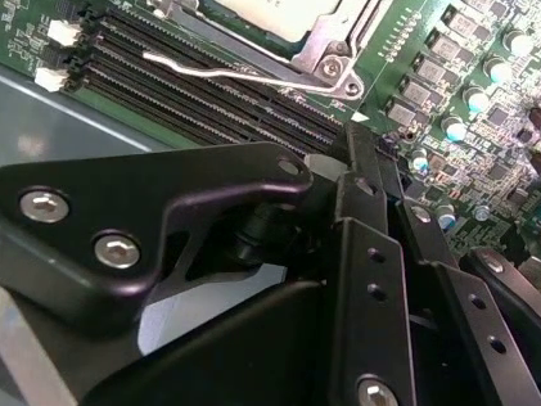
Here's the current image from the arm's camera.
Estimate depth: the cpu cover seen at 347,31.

18.7 cm or so.

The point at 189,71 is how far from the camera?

It's roughly 20.6 cm from the lens.

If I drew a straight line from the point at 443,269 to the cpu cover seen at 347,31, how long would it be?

Roughly 11.8 cm.

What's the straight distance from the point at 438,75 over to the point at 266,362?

About 15.2 cm, straight-line.

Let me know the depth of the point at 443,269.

Approximately 9.8 cm.

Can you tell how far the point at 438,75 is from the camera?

Its depth is about 18.9 cm.

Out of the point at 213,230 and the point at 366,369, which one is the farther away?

The point at 213,230, by depth.

